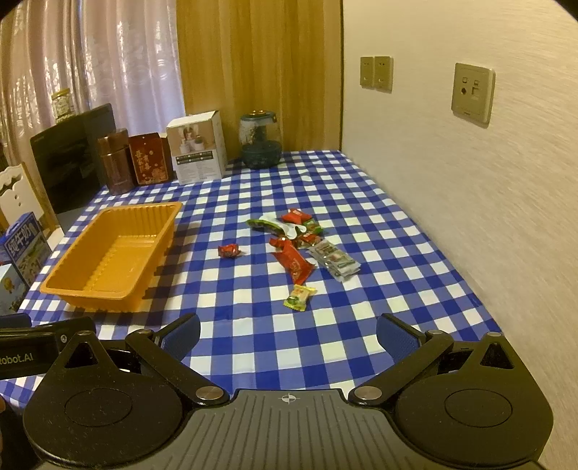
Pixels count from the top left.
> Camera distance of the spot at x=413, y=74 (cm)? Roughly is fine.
41 centimetres
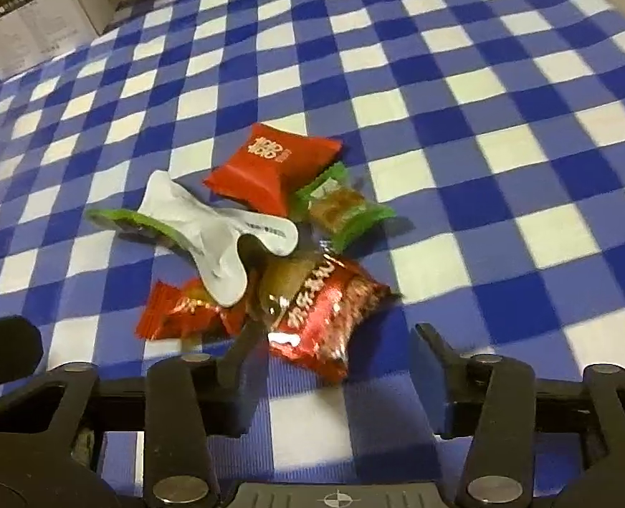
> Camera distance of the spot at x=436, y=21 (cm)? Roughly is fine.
33 centimetres
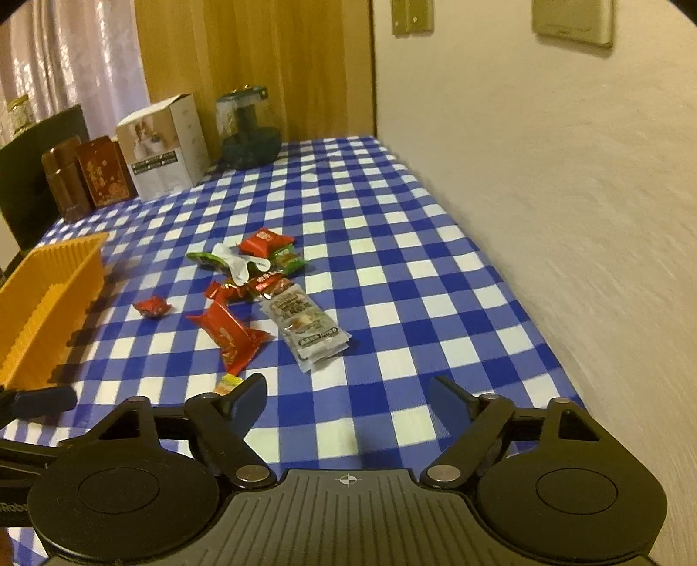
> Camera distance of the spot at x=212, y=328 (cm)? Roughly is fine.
25 centimetres
